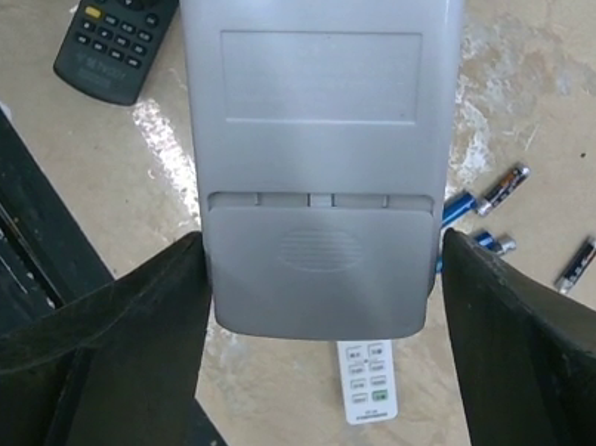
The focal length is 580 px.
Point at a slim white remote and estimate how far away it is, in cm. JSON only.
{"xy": [368, 380], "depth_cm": 37.7}
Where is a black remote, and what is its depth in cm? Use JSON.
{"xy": [111, 43], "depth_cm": 31.2}
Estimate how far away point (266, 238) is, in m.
0.127
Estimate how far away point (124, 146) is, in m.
0.348
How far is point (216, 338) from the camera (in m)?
0.382
